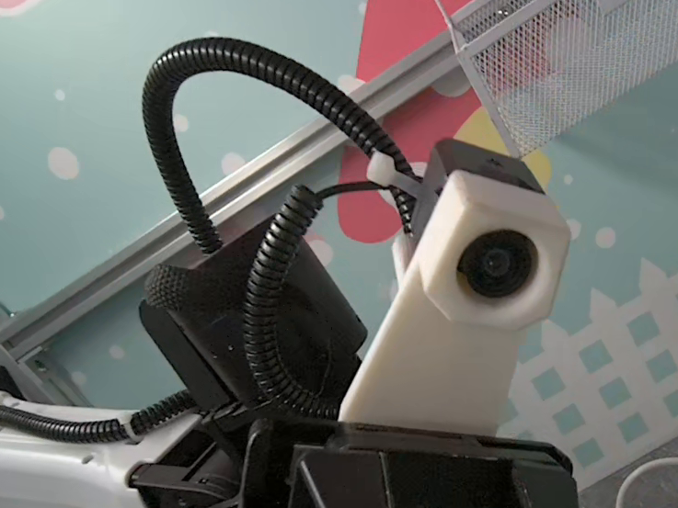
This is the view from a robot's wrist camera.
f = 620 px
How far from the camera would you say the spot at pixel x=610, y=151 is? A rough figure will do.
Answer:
57cm.
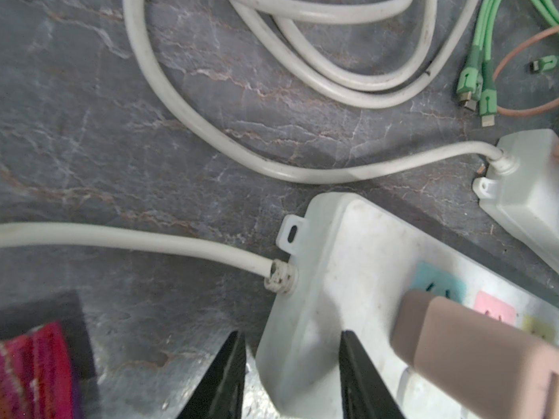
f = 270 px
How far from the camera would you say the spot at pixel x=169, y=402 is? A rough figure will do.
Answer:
11cm.
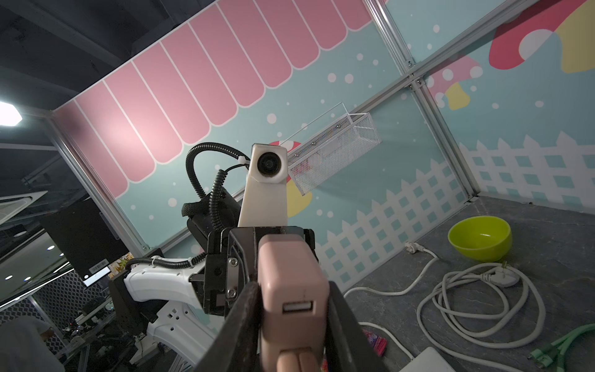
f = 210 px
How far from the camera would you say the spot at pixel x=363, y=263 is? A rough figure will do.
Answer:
72cm.
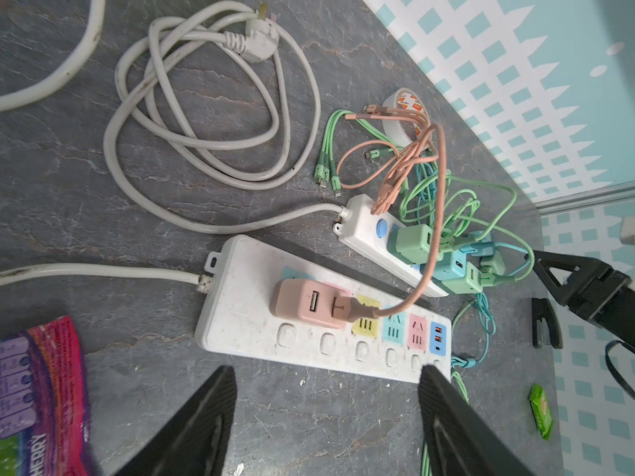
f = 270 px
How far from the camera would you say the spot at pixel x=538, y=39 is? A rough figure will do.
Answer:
43cm.
